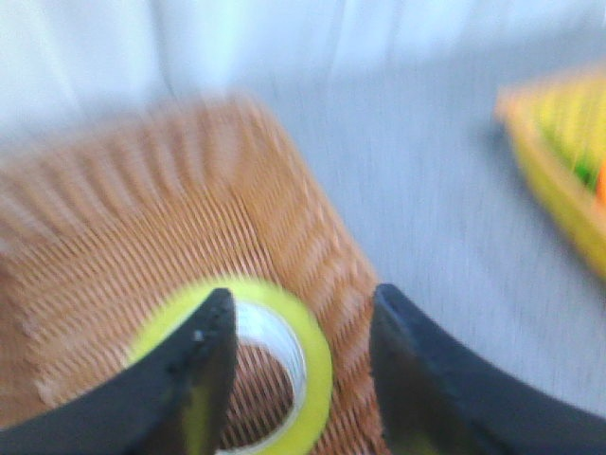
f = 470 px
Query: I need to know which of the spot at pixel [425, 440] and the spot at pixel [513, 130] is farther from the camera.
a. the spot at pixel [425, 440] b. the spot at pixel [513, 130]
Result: b
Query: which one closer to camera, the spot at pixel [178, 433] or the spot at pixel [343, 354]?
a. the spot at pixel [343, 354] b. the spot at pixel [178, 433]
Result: b
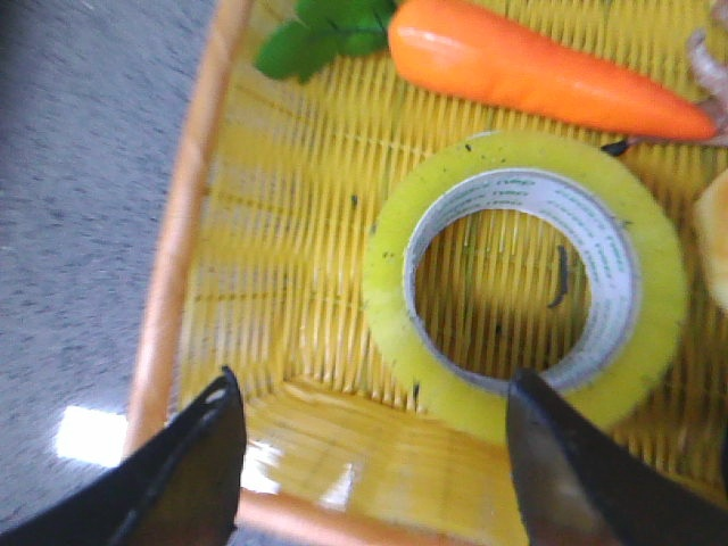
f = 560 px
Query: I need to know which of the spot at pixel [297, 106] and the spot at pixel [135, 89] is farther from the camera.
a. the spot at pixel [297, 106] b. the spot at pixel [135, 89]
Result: b
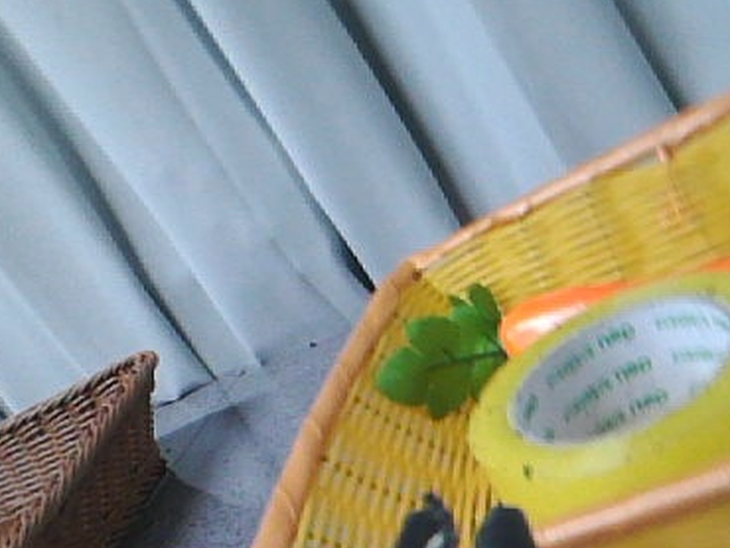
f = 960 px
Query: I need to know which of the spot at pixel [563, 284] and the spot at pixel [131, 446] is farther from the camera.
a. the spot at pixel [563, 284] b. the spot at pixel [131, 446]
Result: b
